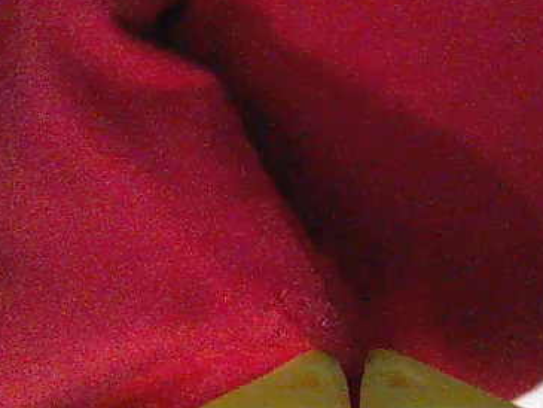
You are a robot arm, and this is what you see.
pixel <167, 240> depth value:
13.6 centimetres
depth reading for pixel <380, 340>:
11.7 centimetres
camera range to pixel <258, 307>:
12.4 centimetres
